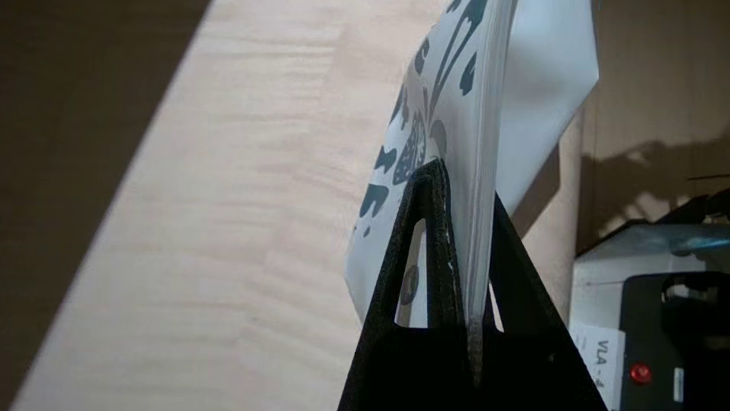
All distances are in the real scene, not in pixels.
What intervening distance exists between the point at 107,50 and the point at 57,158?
0.225 feet

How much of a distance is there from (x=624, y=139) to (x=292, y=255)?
3.428ft

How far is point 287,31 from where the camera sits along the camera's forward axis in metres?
0.269

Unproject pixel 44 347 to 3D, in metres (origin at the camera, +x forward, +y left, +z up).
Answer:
(0.215, 0.132, -0.058)

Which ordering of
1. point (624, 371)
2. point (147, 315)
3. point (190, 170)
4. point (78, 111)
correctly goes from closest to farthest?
1. point (147, 315)
2. point (190, 170)
3. point (78, 111)
4. point (624, 371)

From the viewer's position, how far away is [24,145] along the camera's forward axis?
0.261 meters

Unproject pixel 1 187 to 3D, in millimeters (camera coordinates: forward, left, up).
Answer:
(252, 176, 9)

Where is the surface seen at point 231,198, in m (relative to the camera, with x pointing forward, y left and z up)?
(0.232, 0.060, 0.003)

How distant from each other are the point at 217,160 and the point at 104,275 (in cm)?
6.9

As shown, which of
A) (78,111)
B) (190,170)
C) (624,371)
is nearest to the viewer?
(190,170)

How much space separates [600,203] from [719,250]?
1.106ft

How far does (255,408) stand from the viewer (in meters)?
0.192

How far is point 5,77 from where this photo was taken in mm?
282

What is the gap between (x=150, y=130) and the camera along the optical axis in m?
0.254

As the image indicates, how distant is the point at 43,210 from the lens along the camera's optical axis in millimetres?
243

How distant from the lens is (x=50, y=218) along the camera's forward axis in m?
0.241

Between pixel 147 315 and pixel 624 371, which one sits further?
pixel 624 371

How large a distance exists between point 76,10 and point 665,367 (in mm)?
737

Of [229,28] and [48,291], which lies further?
[229,28]

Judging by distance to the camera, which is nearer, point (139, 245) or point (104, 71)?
point (139, 245)

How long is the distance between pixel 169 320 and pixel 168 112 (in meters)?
0.107

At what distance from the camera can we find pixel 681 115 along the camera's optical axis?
3.469 ft

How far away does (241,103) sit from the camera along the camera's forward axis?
253mm
